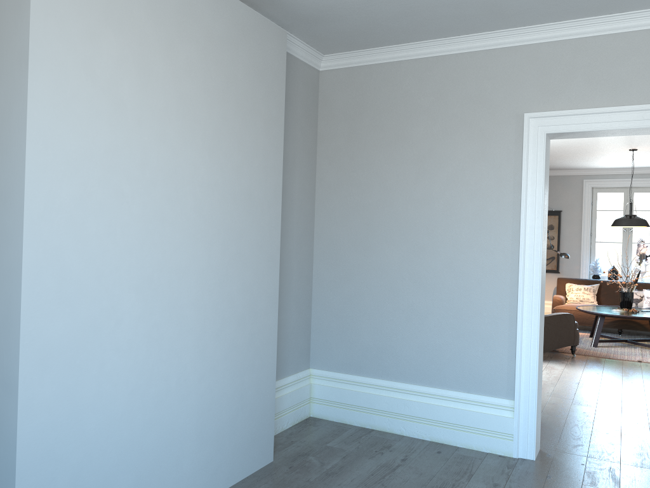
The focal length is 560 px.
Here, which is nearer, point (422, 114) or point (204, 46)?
point (204, 46)

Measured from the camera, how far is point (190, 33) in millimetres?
2666

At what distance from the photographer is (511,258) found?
3.66 m

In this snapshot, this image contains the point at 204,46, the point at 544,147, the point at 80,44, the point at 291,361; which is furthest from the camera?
the point at 291,361

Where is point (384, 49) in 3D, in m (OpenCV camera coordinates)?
(0.42, -1.37, 4.03)

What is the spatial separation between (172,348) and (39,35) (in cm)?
141

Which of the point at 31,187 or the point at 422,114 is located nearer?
the point at 31,187

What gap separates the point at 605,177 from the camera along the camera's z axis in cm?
988

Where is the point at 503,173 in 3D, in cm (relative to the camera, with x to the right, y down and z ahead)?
(117, -44, 369)

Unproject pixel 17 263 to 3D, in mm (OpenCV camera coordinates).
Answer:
(-1075, 80, 1968)

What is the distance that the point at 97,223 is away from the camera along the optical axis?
2228 mm

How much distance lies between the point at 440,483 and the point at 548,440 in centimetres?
120

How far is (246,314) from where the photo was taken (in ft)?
10.3

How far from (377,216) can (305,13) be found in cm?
147

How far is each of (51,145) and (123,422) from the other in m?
1.17

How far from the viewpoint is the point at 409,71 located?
4.00m

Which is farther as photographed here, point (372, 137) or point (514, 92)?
point (372, 137)

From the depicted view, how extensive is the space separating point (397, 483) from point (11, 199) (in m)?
2.43

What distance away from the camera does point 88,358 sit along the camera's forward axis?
2.21 meters

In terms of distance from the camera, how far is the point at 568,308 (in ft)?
29.3

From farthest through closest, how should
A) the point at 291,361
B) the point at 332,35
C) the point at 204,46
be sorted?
the point at 291,361, the point at 332,35, the point at 204,46

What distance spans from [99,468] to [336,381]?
7.17ft

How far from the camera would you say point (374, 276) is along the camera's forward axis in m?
4.11
